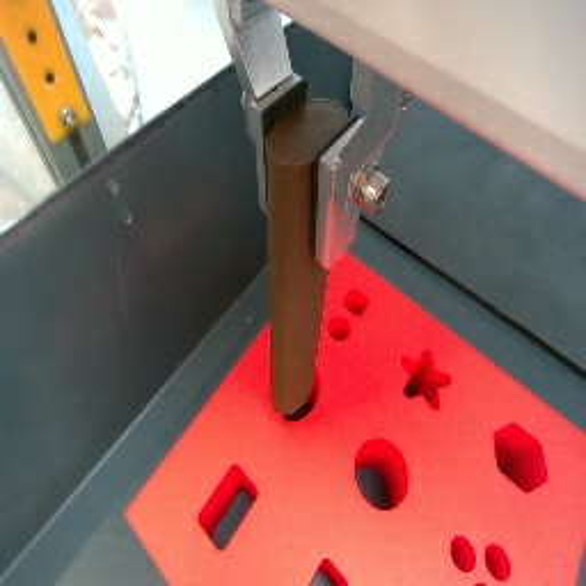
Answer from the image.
- Report the depth value at the surface at x=385, y=266.
- Around 0.382 m
- Estimate the distance that separates the surface at x=200, y=479 and the surface at x=149, y=136.
- Around 0.184 m
- depth from camera for the surface at x=566, y=339
- Around 0.321 m
